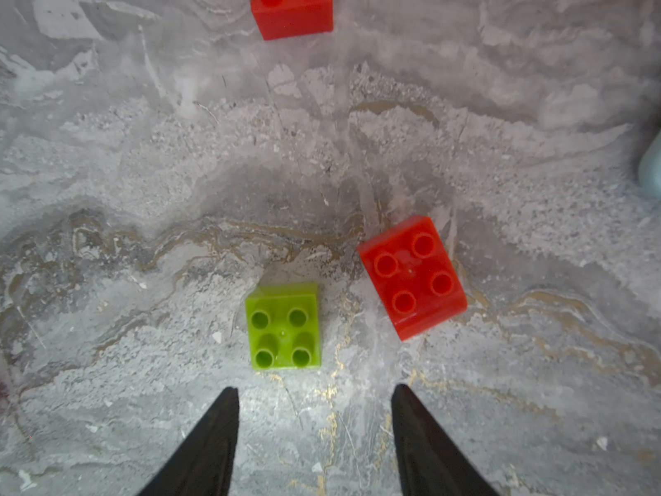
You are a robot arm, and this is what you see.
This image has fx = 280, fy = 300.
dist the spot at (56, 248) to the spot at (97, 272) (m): 0.025
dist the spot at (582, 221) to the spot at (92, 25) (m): 0.247
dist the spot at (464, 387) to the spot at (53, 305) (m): 0.225
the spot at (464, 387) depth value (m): 0.146
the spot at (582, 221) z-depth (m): 0.133
